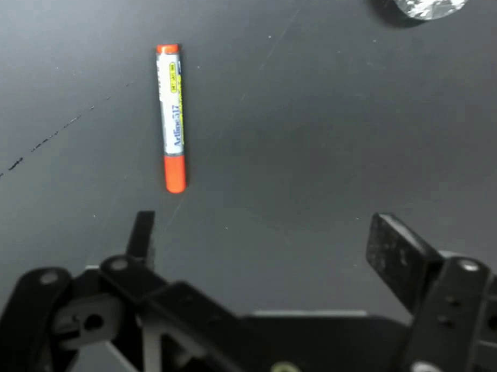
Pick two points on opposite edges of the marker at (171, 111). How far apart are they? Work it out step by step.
Physical span ≈ 12.9 cm
Edges: (167, 45), (178, 192)
Span in the image = √((178 - 167)² + (192 - 45)²) = 147 px
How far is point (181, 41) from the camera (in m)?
0.33
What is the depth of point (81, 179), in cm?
37.1
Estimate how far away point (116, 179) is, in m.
0.37
